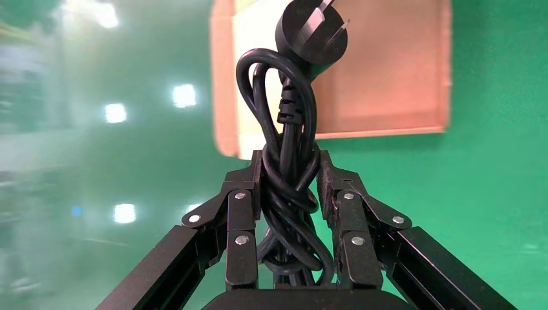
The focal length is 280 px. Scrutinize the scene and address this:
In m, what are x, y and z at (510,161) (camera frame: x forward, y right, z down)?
(0.332, 0.282, 0.003)

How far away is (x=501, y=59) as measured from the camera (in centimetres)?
32.8

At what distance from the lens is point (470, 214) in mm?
360

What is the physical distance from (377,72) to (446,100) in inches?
3.83

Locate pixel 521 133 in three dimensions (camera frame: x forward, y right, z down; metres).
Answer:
(0.324, 0.286, -0.029)

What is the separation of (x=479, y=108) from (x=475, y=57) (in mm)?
63

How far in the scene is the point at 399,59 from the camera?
38.3cm

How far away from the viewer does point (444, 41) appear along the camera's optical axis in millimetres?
357

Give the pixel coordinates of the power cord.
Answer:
[287,193]

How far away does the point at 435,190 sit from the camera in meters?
0.373

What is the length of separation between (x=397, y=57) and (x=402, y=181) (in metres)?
0.172

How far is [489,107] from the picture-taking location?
33.6 cm

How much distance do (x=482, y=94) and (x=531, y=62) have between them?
54 mm

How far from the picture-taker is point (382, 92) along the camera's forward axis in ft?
1.298

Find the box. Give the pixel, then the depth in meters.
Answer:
(388, 70), 0.390 meters

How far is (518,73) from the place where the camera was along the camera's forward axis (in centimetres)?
32.1
